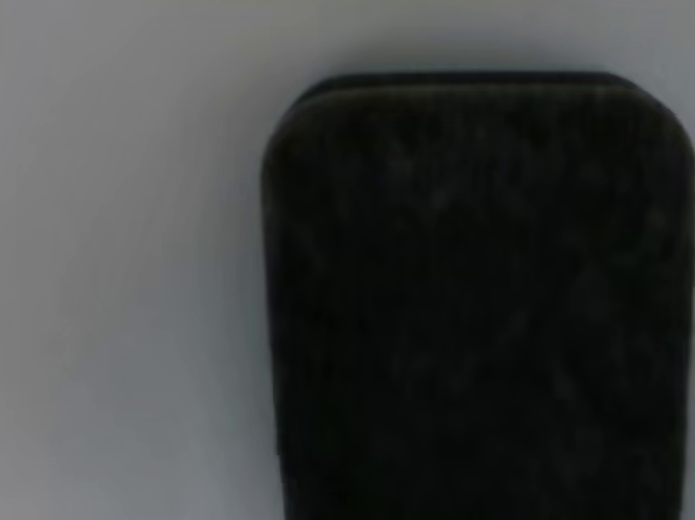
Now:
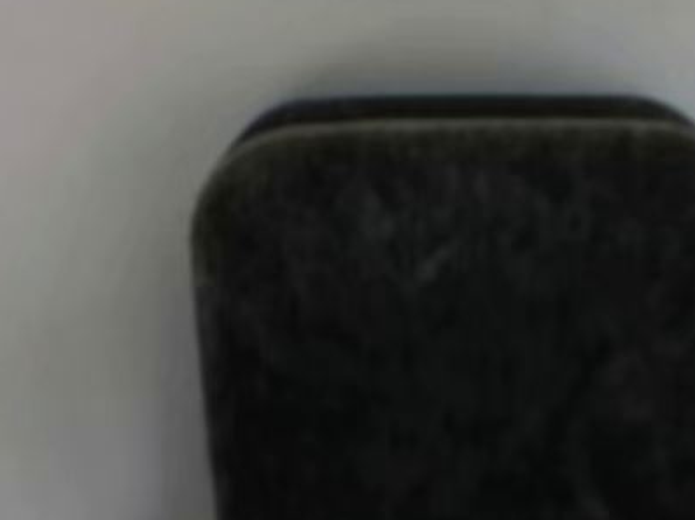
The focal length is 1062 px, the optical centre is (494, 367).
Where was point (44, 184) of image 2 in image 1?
[139, 141]
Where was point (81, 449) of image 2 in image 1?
[160, 358]
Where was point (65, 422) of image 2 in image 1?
[148, 336]
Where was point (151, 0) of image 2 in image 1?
out of view
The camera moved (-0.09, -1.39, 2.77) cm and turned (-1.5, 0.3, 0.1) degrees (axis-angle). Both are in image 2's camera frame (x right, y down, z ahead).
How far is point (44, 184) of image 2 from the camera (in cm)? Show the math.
Same point in image 1: (139, 141)
Lens distortion: small
Corrected for the turn = (139, 141) rotated by (1.5, -0.3, -0.1) degrees = (130, 112)
Shift in x = 130 − 44 = 86 px
Pixels from centre = 130 − 494 = -364 px
Depth = (focal length × move right − pixels from centre × move ahead) ÷ shift = (1062 × (-0.09) − (-364) × 2.77) ÷ 86 = (-95.58 − (-1008.28)) ÷ 86 = 912.7 ÷ 86 = 10.6 cm
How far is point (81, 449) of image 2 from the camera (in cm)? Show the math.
Same point in image 1: (160, 358)
Lens distortion: small
Corrected for the turn = (160, 358) rotated by (1.5, -0.3, -0.1) degrees = (154, 331)
Shift in y = 331 − 449 = -118 px
Pixels from centre = 331 − 367 = -36 px
Depth = (focal length × move down − pixels from centre × move ahead) ÷ shift = (1062 × (-1.39) − (-36) × 2.77) ÷ (-118) = (-1476.18 − (-99.72)) ÷ (-118) = -1376.46 ÷ (-118) = 11.7 cm
